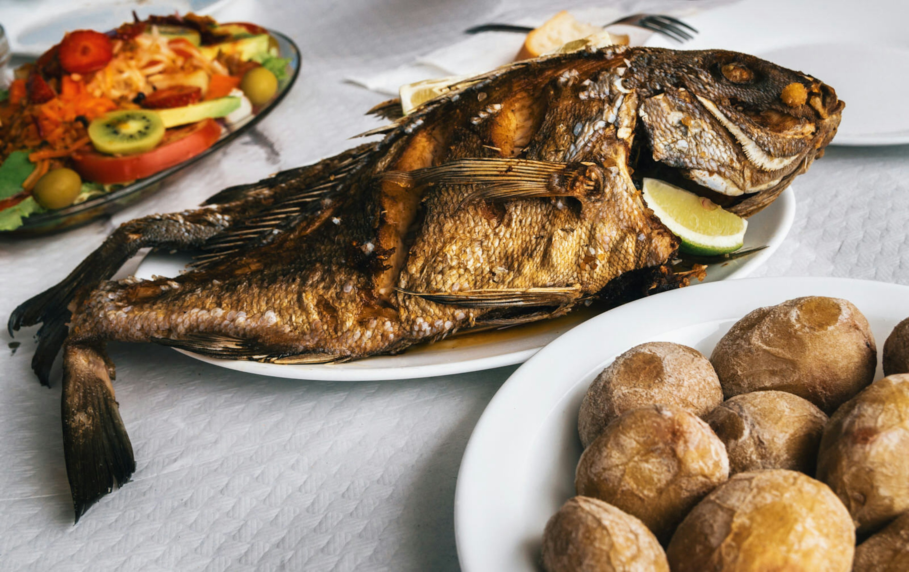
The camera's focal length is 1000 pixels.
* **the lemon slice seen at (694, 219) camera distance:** 0.43 meters.
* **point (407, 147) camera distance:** 0.43 meters.
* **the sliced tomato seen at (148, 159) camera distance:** 0.59 meters.
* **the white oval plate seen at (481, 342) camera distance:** 0.42 meters.
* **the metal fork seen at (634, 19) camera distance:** 0.71 meters.
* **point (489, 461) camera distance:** 0.33 meters.
